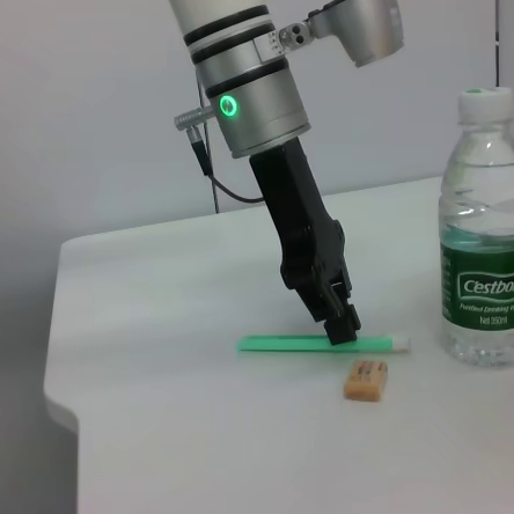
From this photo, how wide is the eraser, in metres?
0.025
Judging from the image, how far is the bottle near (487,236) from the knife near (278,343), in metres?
0.170
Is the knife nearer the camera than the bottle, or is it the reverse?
bottle
